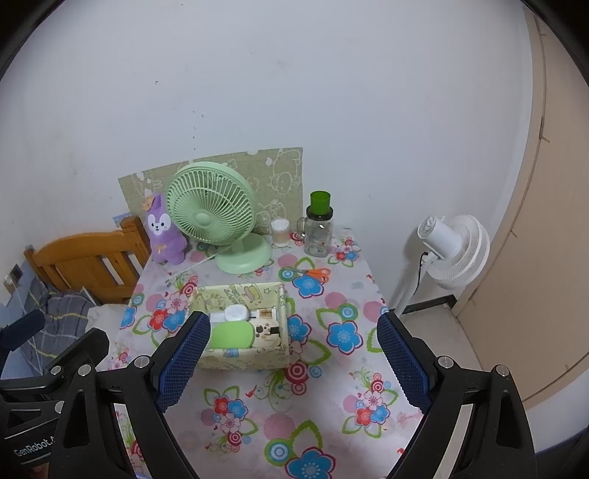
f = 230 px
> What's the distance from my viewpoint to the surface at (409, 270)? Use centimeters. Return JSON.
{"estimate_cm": 99.7}
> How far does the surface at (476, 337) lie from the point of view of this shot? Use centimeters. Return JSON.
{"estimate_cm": 102.1}
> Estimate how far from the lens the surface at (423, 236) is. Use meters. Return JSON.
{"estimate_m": 0.685}
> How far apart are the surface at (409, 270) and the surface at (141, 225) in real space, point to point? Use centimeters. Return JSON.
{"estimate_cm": 115.7}
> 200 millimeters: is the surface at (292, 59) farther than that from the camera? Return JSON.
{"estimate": true}
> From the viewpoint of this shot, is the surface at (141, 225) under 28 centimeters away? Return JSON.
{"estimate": false}
